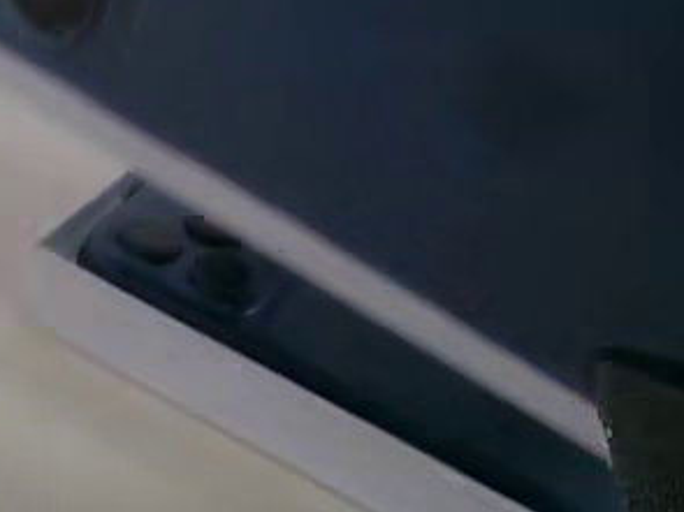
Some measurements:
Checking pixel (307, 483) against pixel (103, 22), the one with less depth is pixel (103, 22).
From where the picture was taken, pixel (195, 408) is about 18.4 cm away.
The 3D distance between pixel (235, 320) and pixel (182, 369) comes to 1.5 cm.
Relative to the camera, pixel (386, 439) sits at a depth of 17.3 cm.
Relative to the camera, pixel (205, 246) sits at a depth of 19.5 cm.
